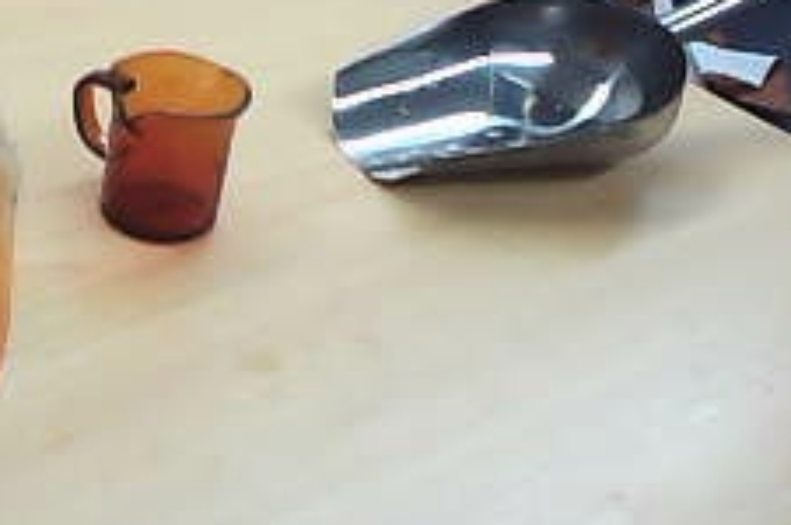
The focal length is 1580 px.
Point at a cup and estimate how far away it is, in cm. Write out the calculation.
Position in the image: (176, 103)
Endpoints: (122, 229), (174, 54)
Size in the image = √((174 - 122)² + (229 - 54)²) = 183 px
True size ≈ 7.5 cm
Depth = focal length × true size / size in the image = 1580 × 7.5 / 183 = 64.8 cm
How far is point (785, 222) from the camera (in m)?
0.736
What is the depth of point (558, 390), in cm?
59.7
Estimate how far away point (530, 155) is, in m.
0.721
